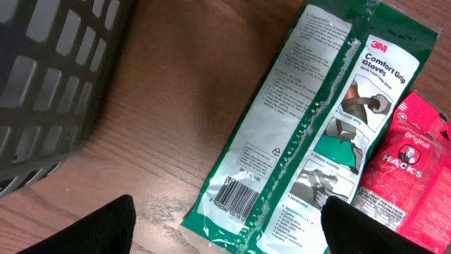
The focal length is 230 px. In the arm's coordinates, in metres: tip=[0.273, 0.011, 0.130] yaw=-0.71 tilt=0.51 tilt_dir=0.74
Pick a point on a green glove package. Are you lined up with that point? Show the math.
Green glove package: at (356, 49)
Spot straight below the gripper: (216, 168)
Gap right in the picture ~ 0.137 m
Gap up in the picture ~ 0.119 m
Picture right, in the arm's axes = (cos(yaw), sin(yaw)) = (cos(-0.71), sin(-0.71)) = (0.758, -0.652)
Picture up, in the arm's axes = (-sin(yaw), cos(yaw)) = (0.652, 0.758)
Move = gap right * picture right + gap up * picture up = 0.137 * (0.758, -0.652) + 0.119 * (0.652, 0.758) = (0.181, 0.001) m
Goal = tip + move = (0.273, 0.011) + (0.181, 0.001) = (0.454, 0.012) m
Length of the move = sqrt(0.181**2 + 0.001**2) = 0.181 m
Lined up (within 0.02 m)? 0.181 >= 0.02, so no
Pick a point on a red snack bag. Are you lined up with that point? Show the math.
Red snack bag: at (403, 197)
Spot straight below the gripper: (216, 168)
Gap right in the picture ~ 0.173 m
Gap up in the picture ~ -0.024 m
Picture right, in the arm's axes = (cos(yaw), sin(yaw)) = (cos(-0.71), sin(-0.71)) = (0.758, -0.652)
Picture up, in the arm's axes = (-sin(yaw), cos(yaw)) = (0.652, 0.758)
Move = gap right * picture right + gap up * picture up = 0.173 * (0.758, -0.652) + (-0.024) * (0.652, 0.758) = (0.115, -0.131) m
Goal = tip + move = (0.273, 0.011) + (0.115, -0.131) = (0.388, -0.120) m
Length of the move = sqrt(0.115**2 + (-0.131)**2) = 0.174 m
Lined up (within 0.02 m)? 0.174 >= 0.02, so no
